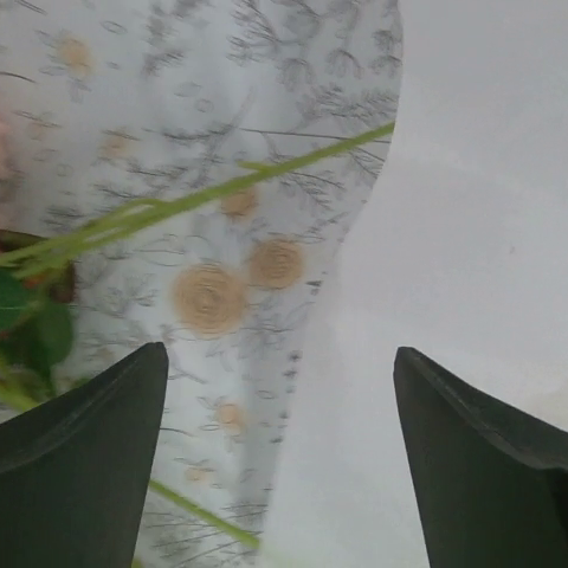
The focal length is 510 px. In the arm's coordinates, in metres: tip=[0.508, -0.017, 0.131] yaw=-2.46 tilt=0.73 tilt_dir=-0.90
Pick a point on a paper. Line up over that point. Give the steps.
Paper: pixel (565, 253)
Where the gripper would land: (284, 292)
Error right in the image ≈ 0.145 m
Error up in the image ≈ 0.021 m
Image right, in the arm's axes = (cos(yaw), sin(yaw)) = (cos(-2.46), sin(-2.46)) = (-0.777, -0.630)
Image up, in the arm's axes = (-sin(yaw), cos(yaw)) = (0.630, -0.777)
Move = error right × image right + error up × image up = 0.145 × (-0.777, -0.630) + 0.021 × (0.630, -0.777) = (-0.099, -0.108) m
Target = tip + move = (0.508, -0.017) + (-0.099, -0.108) = (0.409, -0.125) m
Distance to move = √((-0.099)² + (-0.108)²) = 0.147 m
Lined up already (within 0.02 m)? 0.147 ≥ 0.02, so no
